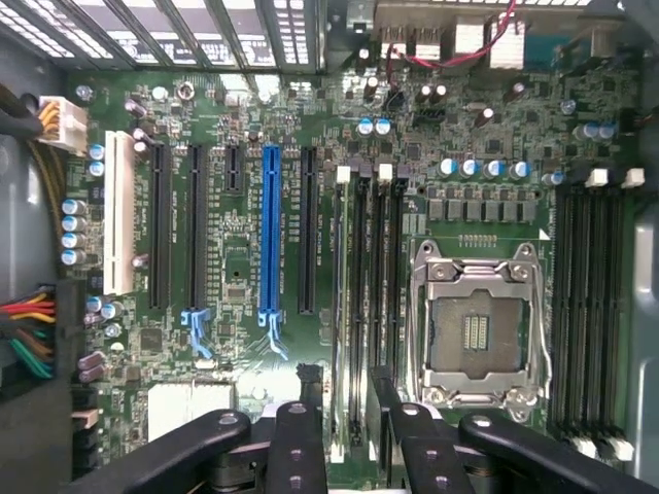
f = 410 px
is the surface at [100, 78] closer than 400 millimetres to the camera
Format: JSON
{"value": true}
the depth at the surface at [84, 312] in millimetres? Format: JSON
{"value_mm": 222}
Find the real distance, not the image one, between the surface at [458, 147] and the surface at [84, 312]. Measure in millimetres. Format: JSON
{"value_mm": 227}
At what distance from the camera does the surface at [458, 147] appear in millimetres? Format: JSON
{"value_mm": 228}
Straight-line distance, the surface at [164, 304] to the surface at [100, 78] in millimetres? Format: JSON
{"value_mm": 131}
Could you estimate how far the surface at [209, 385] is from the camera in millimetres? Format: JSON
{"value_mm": 225}
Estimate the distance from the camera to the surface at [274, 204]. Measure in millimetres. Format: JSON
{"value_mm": 216}
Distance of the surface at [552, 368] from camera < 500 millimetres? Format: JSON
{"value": true}
